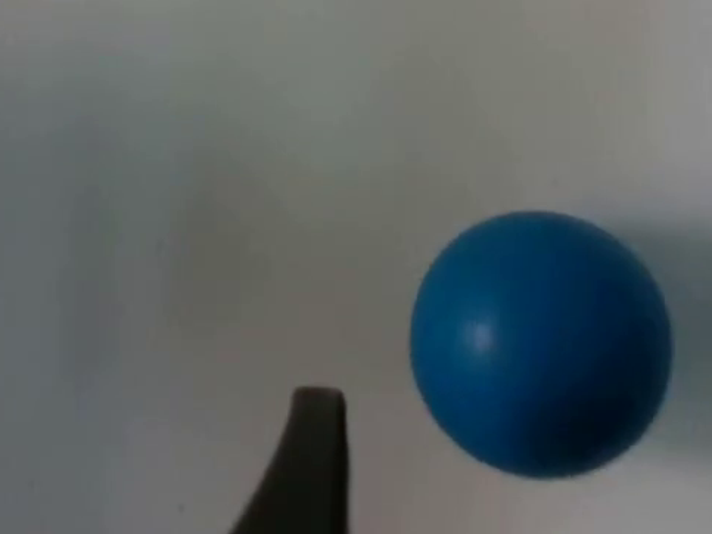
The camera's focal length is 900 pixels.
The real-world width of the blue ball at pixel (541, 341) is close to 4.4cm.
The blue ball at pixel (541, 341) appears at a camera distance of 14.6cm.
